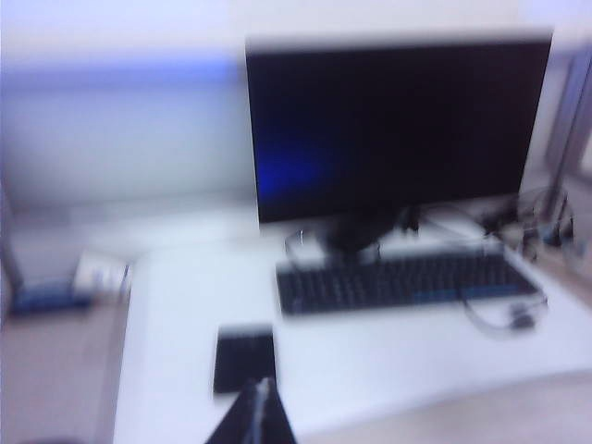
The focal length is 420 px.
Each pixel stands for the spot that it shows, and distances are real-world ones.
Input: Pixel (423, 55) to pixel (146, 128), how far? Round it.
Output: Approximately 49 centimeters.
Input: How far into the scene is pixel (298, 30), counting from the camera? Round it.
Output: Roughly 75 centimeters from the viewpoint.
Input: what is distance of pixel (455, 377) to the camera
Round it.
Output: It's roughly 57 centimeters from the lens.
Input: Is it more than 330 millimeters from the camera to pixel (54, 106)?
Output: yes
